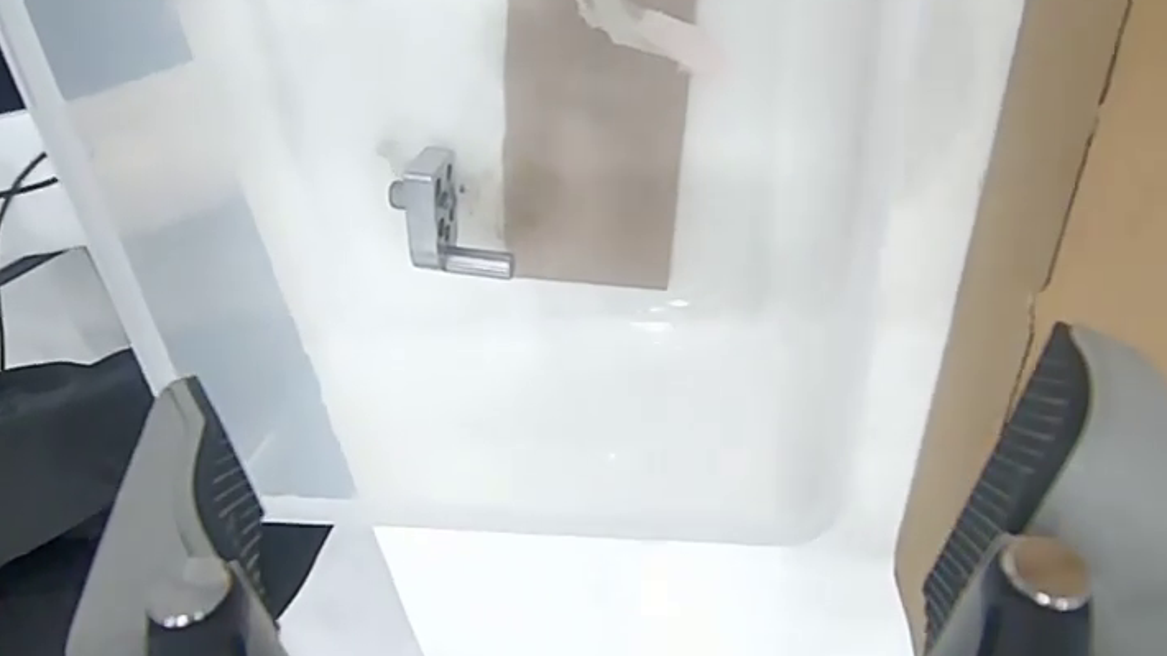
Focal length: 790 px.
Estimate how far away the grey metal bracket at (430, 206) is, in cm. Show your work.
True size ≈ 4.6 cm
Opposite edges: (407, 166), (472, 277)
Size in pixels = √((472 - 407)² + (277 - 166)²) = 129 px
Distance = focal length · true size / size in pixels = 790 · 4.6 / 129 = 28.2 cm
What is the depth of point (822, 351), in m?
0.310
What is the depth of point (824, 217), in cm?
27.9
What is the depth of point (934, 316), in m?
0.297
